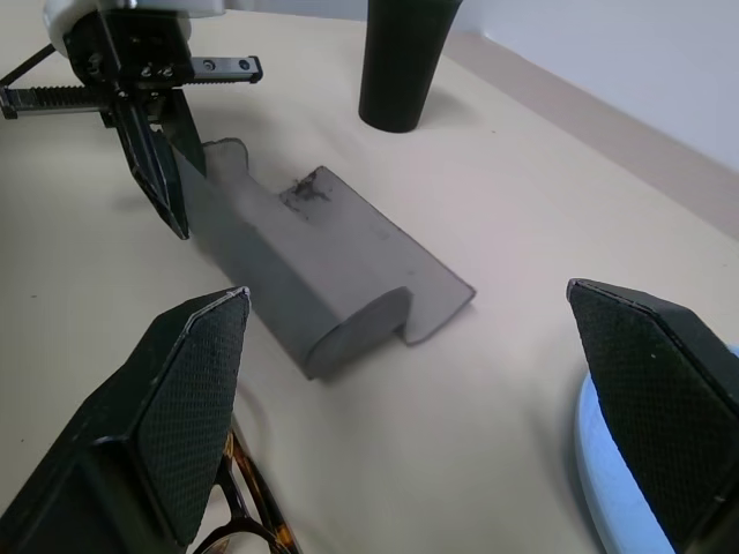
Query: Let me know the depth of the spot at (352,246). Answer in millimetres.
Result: 288
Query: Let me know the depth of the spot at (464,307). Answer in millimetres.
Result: 267
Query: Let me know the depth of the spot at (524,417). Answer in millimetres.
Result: 218
